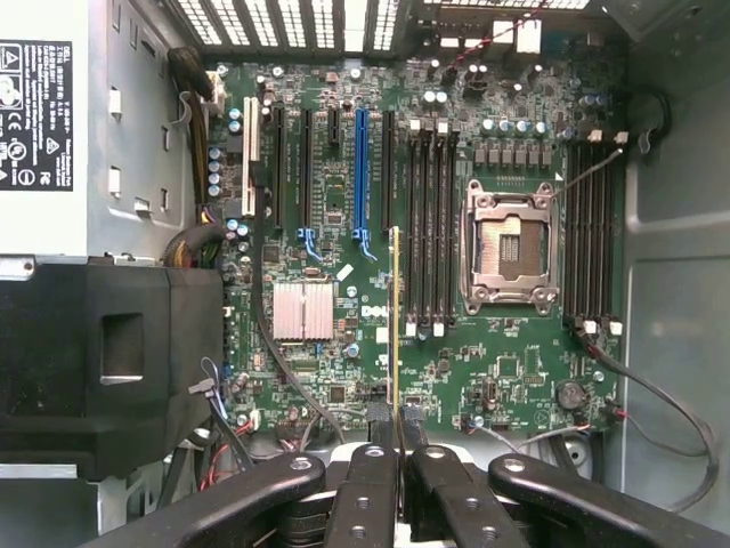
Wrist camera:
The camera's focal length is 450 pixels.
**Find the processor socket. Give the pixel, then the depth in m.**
[510, 247], 0.345 m

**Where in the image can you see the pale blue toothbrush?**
pale blue toothbrush not visible

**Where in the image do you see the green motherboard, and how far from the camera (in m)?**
[332, 206], 0.342 m

